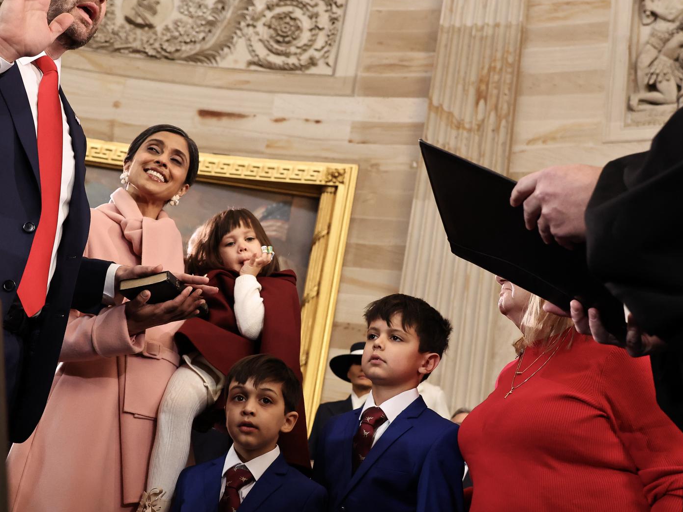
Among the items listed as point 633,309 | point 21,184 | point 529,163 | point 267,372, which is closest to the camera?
point 633,309

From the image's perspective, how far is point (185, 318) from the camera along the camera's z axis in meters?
2.82

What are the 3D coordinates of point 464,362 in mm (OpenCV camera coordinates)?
(824, 713, 5897)

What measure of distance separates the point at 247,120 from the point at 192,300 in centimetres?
466

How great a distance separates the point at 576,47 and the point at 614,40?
290 millimetres

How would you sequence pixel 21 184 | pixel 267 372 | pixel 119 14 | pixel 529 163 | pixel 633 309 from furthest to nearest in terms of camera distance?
1. pixel 119 14
2. pixel 529 163
3. pixel 267 372
4. pixel 21 184
5. pixel 633 309

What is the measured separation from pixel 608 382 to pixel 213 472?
1480 mm

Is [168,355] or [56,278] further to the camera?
[168,355]

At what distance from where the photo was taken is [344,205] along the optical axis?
6673 mm

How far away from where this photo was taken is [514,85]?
6.58 metres

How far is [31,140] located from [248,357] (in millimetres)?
1400

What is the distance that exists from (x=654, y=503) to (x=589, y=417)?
265 mm

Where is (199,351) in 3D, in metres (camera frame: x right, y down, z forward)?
(-0.54, 0.36, 3.39)

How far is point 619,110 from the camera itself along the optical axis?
6364 millimetres

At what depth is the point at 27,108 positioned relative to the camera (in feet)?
7.17

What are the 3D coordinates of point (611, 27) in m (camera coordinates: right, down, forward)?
(2.08, -1.76, 6.62)

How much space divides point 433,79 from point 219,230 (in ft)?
11.0

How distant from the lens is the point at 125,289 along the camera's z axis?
262 centimetres

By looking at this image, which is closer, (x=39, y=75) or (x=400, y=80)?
(x=39, y=75)

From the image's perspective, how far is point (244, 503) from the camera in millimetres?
3012

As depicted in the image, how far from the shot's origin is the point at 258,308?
141 inches

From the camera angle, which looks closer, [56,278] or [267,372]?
[56,278]

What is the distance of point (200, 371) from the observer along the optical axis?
3372mm
